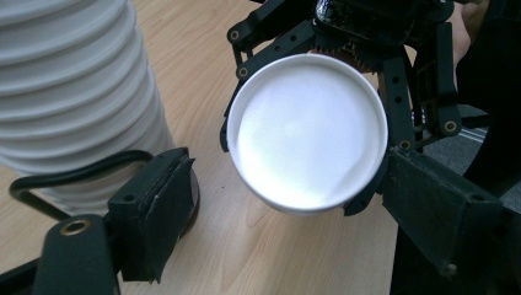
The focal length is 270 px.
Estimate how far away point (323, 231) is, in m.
0.249
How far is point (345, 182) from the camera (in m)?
0.102
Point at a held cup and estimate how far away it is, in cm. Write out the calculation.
Position in the image: (307, 132)
Edge pixels: (251, 76), (363, 188)
Size in pixels = √((363 - 251)² + (188 - 76)²) = 158 px
True size ≈ 6.1 cm
Depth = focal length × true size / size in pixels = 270 × 6.1 / 158 = 10.4 cm
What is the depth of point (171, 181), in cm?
8.1
